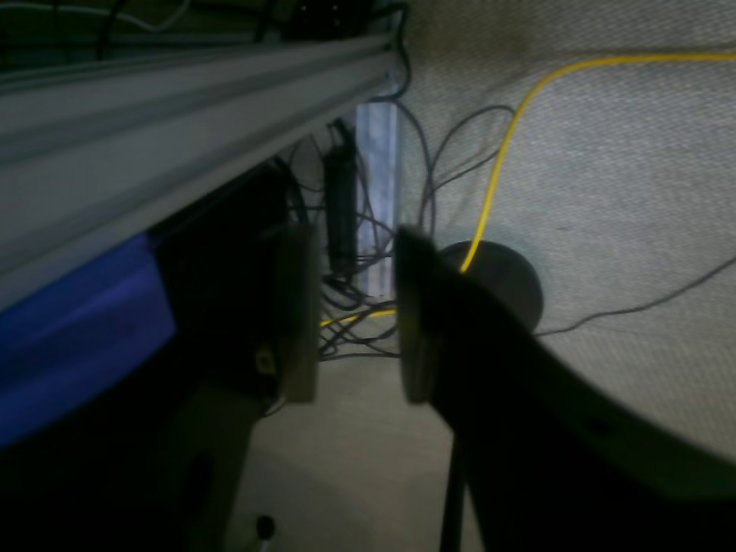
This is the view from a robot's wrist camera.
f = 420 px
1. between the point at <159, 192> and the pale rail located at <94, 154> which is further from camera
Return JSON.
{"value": "point at <159, 192>"}
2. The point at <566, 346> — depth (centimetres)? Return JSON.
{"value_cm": 66.9}
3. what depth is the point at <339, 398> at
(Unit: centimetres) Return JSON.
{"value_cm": 85.0}
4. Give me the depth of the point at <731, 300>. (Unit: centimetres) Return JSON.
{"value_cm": 56.9}
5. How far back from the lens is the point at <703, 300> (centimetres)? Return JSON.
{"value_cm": 57.8}
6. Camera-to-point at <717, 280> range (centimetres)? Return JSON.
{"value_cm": 56.1}
